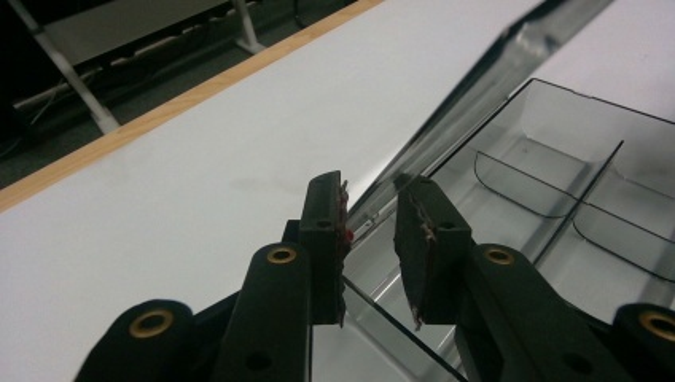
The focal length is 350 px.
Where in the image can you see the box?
[559,182]

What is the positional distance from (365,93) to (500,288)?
27.2cm

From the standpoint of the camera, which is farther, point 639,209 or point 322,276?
point 639,209

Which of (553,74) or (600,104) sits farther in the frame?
(553,74)

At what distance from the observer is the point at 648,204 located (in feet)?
0.660

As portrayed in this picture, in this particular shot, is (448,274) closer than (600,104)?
Yes

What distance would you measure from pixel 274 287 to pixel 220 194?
0.199m

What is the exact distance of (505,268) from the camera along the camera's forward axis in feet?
0.220

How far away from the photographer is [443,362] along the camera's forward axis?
118 mm

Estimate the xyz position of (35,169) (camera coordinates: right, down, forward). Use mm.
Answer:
(-1186, -87, 1346)

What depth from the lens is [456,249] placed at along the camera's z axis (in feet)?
0.246

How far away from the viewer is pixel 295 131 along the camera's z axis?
0.286 meters

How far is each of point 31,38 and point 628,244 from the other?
2.040m

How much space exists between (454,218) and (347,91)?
258 millimetres

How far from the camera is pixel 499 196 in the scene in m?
0.216

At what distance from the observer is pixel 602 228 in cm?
17.9

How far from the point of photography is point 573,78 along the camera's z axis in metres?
0.291

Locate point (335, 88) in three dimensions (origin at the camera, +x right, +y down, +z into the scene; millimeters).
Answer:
(-3, -96, 323)
